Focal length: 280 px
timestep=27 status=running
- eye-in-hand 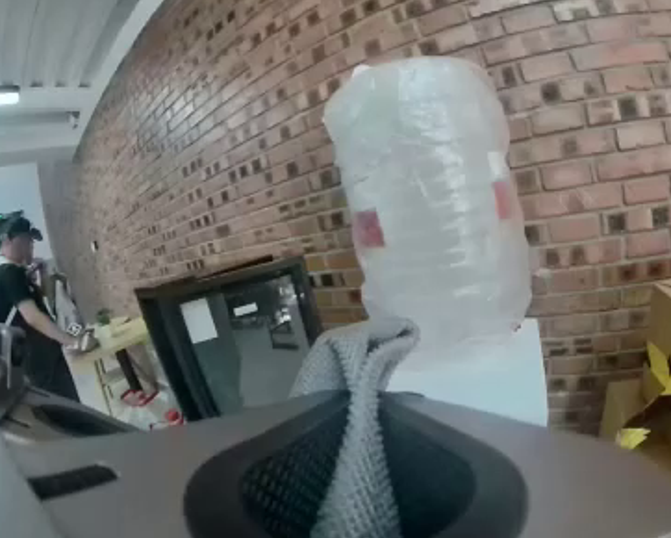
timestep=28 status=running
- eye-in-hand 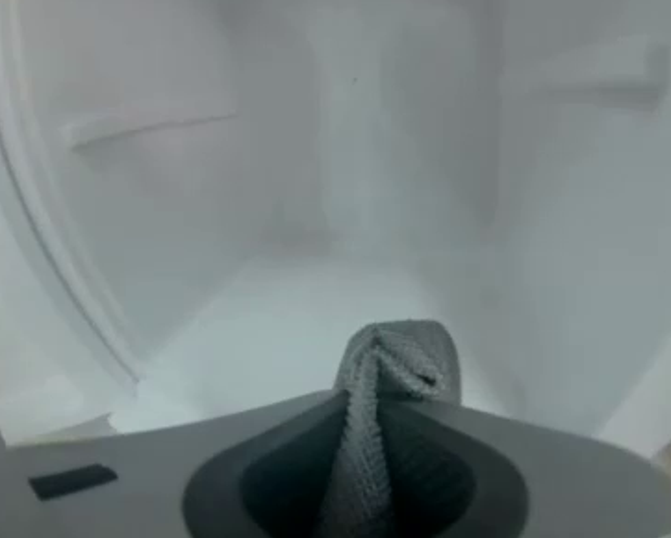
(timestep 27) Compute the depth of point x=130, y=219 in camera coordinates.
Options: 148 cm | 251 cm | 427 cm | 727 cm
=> 148 cm
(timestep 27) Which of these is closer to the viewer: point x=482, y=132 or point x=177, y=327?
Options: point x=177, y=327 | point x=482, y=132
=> point x=482, y=132
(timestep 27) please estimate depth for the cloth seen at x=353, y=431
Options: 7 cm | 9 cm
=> 9 cm
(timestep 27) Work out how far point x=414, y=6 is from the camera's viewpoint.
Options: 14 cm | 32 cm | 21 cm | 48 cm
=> 48 cm
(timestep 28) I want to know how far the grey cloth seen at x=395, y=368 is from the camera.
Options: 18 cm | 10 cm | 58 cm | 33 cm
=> 10 cm
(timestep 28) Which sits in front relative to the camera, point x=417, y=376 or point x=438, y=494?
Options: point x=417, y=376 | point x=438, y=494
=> point x=438, y=494
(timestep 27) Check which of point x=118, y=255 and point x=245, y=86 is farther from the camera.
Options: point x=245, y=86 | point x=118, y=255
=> point x=118, y=255
